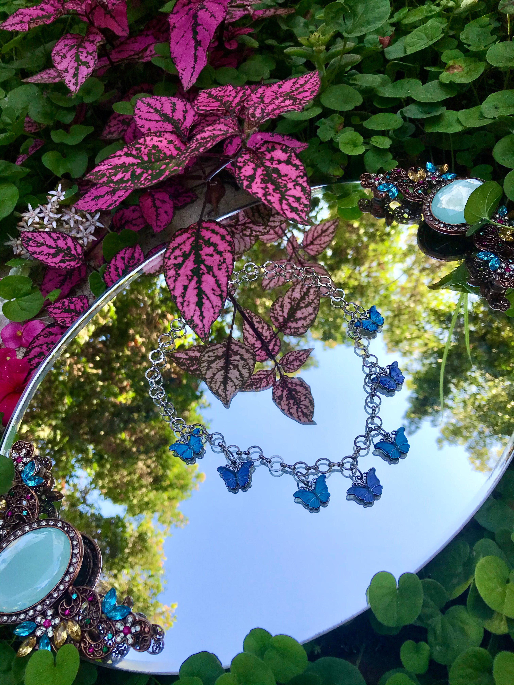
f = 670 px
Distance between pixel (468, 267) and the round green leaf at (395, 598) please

Roughly 20.6 cm in a straight line.

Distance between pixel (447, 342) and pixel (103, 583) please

Roughly 23.4 cm in a straight line.

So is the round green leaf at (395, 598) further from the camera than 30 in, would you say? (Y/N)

N

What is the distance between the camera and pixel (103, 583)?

33.2 cm or so.

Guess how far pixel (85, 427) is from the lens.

Depth: 38.2 cm.

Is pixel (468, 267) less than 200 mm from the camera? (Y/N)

N

